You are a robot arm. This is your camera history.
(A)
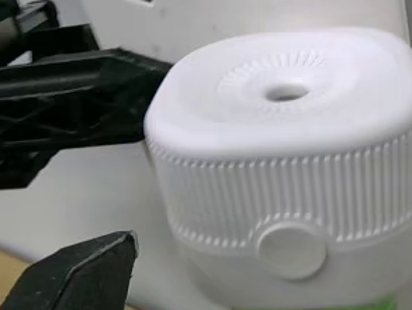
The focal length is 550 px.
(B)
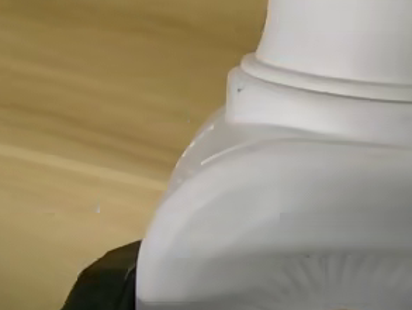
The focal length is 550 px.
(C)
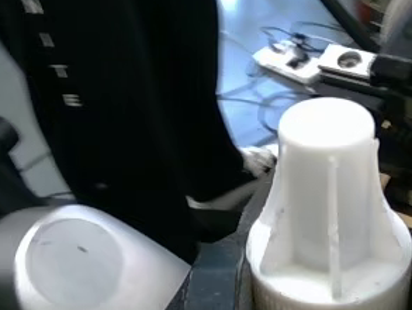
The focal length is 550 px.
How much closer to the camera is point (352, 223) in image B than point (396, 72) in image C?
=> 0.066 m
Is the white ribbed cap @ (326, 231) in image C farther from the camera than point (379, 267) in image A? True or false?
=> false
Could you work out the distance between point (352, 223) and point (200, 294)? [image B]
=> 0.021 m
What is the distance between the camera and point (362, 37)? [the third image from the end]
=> 0.123 m
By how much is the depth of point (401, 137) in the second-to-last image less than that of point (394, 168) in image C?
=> 0.084 m
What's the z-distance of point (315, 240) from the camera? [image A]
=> 0.097 m
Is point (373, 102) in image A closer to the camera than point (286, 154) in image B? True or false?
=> false
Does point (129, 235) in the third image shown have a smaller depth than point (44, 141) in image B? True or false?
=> false
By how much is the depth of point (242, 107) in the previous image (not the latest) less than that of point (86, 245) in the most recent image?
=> 0.268 m
